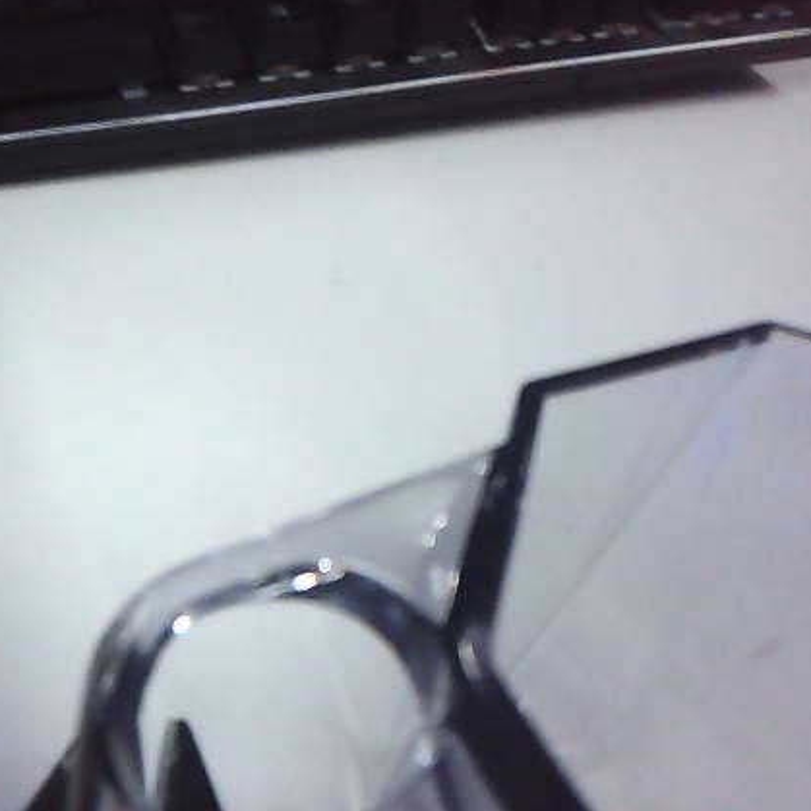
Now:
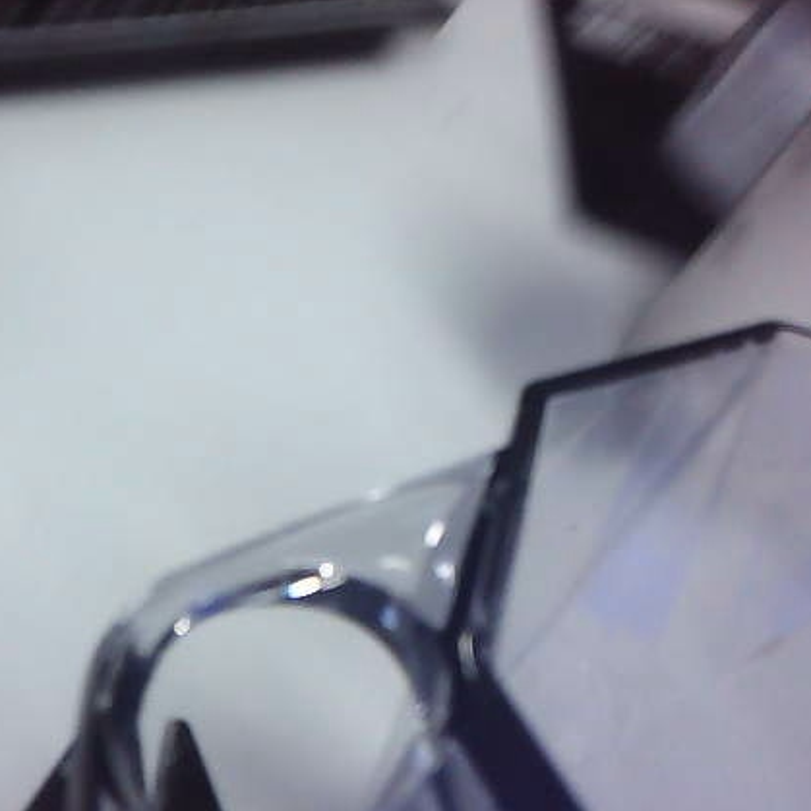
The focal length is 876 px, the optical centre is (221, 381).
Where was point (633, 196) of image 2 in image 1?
out of view
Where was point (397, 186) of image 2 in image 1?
[794, 205]
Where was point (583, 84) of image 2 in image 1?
out of view
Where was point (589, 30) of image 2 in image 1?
out of view
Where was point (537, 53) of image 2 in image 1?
out of view
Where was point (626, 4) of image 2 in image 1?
out of view
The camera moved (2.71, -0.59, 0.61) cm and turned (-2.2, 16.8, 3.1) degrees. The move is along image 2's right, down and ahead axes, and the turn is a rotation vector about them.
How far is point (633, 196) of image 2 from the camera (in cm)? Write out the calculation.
Same point in image 1: out of view, so can't triangulate
Depth by eye ≈ 34.2 cm
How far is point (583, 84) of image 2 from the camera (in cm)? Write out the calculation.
Same point in image 1: out of view, so can't triangulate
Depth by eye ≈ 39.2 cm
